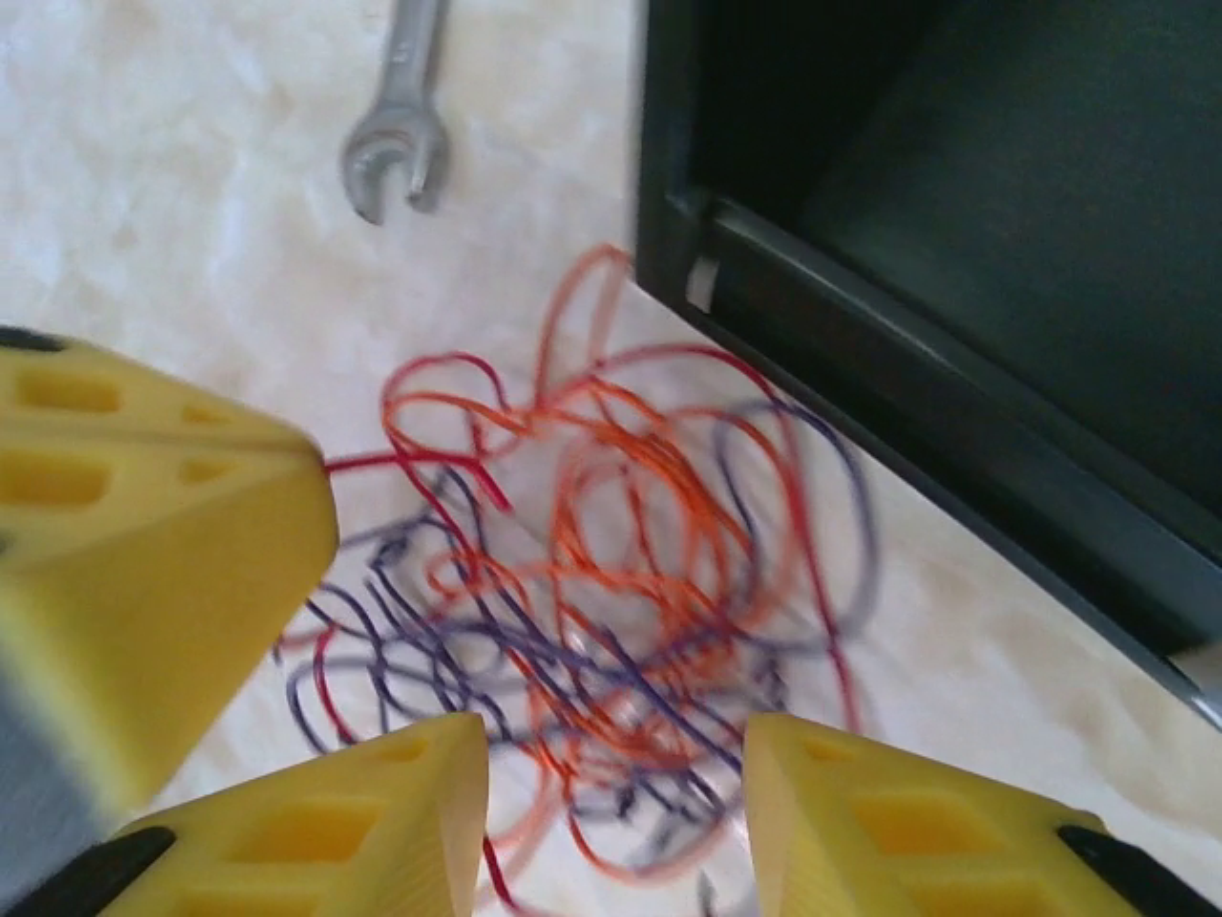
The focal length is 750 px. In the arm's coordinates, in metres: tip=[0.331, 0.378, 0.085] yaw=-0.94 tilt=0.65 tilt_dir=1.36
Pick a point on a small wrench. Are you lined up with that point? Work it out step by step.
Small wrench: pixel (392, 134)
Where the gripper would land if it went straight down: (766, 639)
Gap right in the picture ≈ -0.093 m
Gap up in the picture ≈ 0.122 m
Picture right, in the arm's axes = (cos(yaw), sin(yaw)) = (cos(-0.94), sin(-0.94)) = (0.590, -0.808)
Picture up, in the arm's axes = (-sin(yaw), cos(yaw)) = (0.808, 0.590)
Move = gap right * picture right + gap up * picture up = -0.093 * (0.590, -0.808) + 0.122 * (0.808, 0.590) = (0.044, 0.147) m
Goal = tip + move = (0.331, 0.378) + (0.044, 0.147) = (0.375, 0.525) m
Distance to move = sqrt(0.044^2 + 0.147^2) = 0.153 m
Lined up (within 0.02 m)? 0.153 >= 0.02, so no
